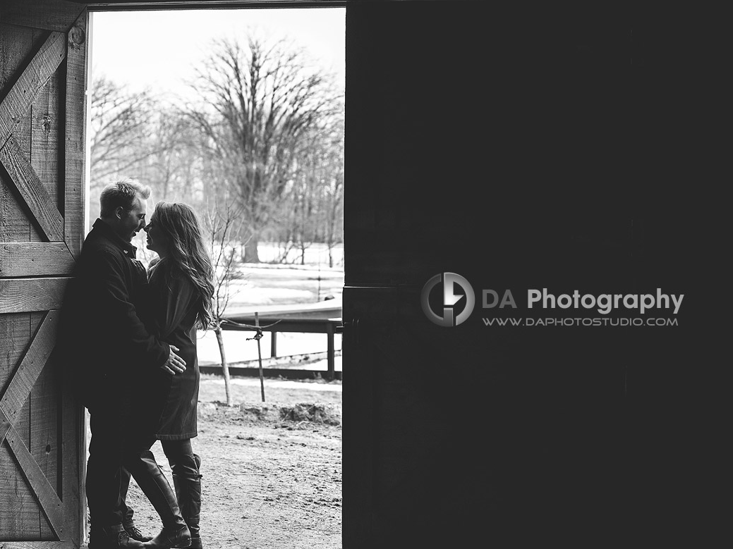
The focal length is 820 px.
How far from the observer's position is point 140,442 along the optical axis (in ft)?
13.6

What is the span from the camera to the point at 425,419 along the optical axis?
4.01m

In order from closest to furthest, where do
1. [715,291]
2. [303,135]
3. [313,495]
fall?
[715,291]
[313,495]
[303,135]

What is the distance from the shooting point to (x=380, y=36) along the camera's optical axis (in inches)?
157

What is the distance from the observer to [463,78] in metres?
3.96

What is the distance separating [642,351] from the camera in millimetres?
3941

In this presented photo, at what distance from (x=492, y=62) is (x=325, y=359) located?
9.20 m

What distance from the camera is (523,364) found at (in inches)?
156

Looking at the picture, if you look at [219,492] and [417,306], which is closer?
[417,306]

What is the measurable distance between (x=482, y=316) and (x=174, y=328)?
5.19 feet

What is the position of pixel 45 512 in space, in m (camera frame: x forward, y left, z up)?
(4.11, 1.63, -1.21)

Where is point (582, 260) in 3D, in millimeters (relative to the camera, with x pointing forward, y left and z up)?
(3944, -1031, 67)

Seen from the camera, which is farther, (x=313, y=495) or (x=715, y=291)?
(x=313, y=495)

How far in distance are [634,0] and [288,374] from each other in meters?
8.28

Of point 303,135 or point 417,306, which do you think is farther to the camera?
point 303,135

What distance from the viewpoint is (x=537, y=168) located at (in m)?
3.96

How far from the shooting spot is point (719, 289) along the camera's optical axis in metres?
3.90

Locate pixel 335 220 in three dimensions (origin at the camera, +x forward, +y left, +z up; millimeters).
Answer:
(23962, 912, 1592)

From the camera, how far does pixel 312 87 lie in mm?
24535

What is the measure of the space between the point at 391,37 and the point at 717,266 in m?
1.89

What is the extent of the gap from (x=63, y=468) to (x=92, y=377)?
1.87 ft

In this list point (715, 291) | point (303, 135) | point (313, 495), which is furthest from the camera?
point (303, 135)

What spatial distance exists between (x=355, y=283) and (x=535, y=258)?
0.88m
